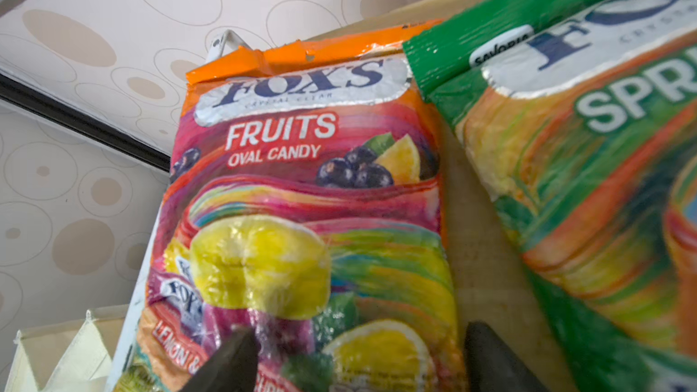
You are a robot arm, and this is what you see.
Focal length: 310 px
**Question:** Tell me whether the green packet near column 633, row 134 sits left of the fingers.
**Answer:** No.

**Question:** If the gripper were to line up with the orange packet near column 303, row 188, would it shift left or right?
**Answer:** left

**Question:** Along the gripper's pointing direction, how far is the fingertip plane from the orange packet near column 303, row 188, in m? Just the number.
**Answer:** 0.027

